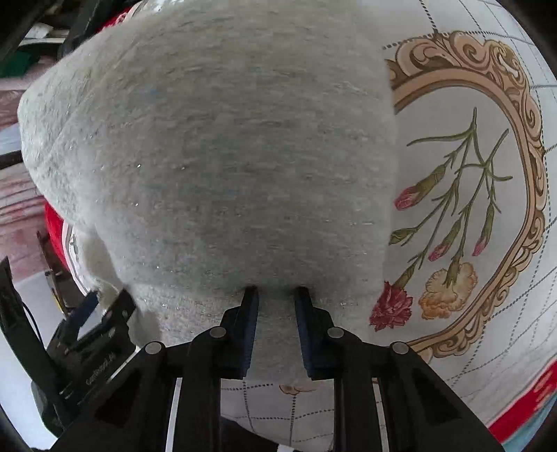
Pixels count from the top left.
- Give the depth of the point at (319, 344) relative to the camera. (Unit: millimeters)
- Approximately 73 mm.
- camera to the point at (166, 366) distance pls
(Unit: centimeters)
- Estimated at 6.0 cm.
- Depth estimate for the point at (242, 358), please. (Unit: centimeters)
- That's 7.0 cm.
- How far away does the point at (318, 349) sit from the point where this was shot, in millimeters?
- Approximately 70 mm.
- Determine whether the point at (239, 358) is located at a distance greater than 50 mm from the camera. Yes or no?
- yes
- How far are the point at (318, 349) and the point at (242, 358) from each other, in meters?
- Straight line: 0.028 m.
